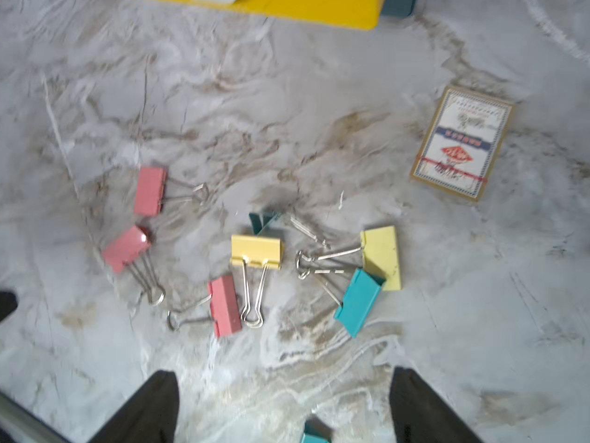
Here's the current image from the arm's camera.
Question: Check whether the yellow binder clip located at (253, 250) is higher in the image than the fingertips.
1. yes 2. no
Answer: 1

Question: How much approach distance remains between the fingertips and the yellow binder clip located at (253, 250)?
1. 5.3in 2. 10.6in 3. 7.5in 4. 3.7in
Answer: 3

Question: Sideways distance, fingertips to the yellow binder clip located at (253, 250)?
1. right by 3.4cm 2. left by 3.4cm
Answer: 2

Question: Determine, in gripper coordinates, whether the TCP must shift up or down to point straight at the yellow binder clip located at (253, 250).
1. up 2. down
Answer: 2

